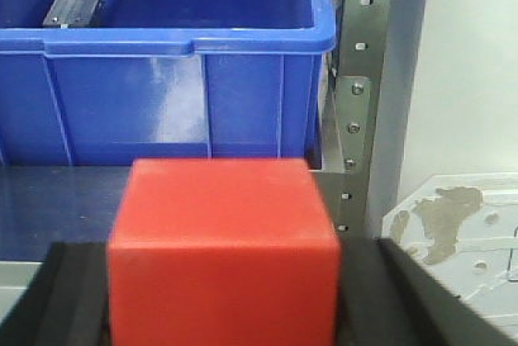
L/R offset to the blue bin near (145, 72) from the tips in inches? Left: 2.2 inches.
Along the approach direction, how far must the gripper still advance to reach the blue bin near (145, 72) in inches? 15.4 inches.
What is the separation between the fingertips and the red block near (222, 293) in inches? 1.3 inches.
